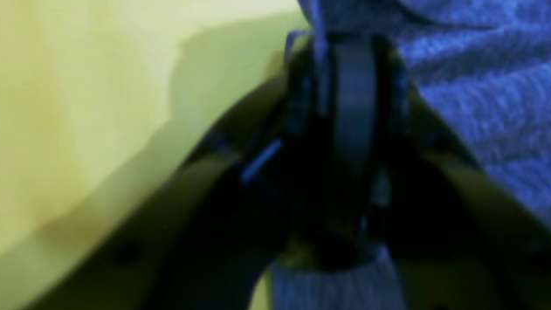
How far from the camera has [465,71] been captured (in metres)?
0.155

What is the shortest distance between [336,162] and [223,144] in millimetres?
23

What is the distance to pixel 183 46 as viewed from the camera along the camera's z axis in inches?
5.66

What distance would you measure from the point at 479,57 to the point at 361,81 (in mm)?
85

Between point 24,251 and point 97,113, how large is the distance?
40 millimetres

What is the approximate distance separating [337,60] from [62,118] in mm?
83

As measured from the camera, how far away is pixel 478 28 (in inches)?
6.04

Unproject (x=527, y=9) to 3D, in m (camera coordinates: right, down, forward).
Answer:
(0.093, -0.053, 0.159)

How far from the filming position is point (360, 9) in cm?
14.5

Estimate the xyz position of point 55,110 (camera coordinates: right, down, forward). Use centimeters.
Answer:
(-5.9, -1.3, 13.8)

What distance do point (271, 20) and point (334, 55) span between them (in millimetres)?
58

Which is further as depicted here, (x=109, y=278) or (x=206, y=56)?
(x=206, y=56)

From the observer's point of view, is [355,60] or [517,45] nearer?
[355,60]

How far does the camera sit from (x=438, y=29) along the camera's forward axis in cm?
15.0

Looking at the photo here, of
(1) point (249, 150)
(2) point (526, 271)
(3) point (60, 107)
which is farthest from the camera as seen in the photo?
(3) point (60, 107)

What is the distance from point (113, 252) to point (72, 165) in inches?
3.13

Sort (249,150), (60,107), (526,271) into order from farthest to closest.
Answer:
(60,107) > (249,150) > (526,271)

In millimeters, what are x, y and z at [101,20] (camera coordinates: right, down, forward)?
(-48, -38, 138)

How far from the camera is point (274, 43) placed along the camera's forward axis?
15.0cm

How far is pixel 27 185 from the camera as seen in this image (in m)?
0.138

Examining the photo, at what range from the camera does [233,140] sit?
0.296ft

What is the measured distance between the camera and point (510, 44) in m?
0.157

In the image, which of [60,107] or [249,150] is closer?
[249,150]
